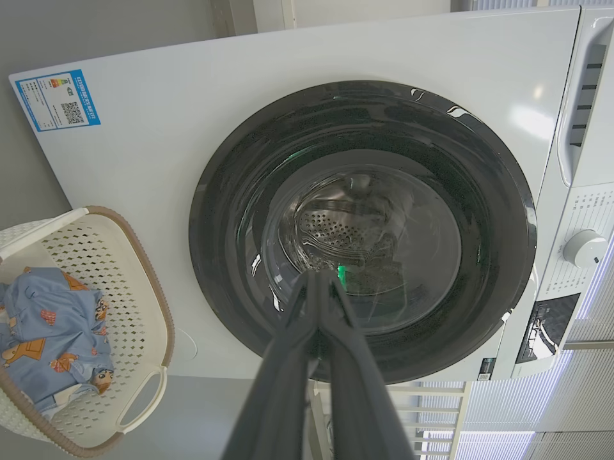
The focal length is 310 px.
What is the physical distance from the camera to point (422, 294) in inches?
18.89

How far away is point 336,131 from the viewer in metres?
0.352

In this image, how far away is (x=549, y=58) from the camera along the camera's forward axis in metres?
0.303

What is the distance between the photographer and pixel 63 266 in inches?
18.21

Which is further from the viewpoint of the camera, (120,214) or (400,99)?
(120,214)

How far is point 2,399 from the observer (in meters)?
0.315

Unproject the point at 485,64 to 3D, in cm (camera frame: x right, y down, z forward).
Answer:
(18.5, -17.2, 31.0)

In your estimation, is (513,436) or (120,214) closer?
(120,214)

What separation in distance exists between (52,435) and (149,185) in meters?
0.296

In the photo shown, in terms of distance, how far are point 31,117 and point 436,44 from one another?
501 mm

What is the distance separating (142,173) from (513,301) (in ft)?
1.742

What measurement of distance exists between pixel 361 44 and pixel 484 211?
0.242 m

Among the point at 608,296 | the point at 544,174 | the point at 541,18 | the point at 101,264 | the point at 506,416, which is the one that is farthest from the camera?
the point at 506,416

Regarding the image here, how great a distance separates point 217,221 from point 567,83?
1.436 ft

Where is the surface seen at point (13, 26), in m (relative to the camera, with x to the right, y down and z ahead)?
(-0.391, -0.271, 0.411)

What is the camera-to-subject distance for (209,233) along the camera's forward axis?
0.432 m

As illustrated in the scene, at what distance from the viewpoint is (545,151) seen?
0.350 meters

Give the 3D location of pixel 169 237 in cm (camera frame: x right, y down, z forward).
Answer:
(-20.2, 1.2, 47.9)

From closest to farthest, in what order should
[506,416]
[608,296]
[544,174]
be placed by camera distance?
[544,174]
[608,296]
[506,416]

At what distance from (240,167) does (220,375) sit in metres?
0.455

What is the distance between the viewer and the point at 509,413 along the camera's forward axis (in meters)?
1.837

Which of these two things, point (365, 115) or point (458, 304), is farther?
point (458, 304)

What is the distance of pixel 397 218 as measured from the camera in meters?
0.452
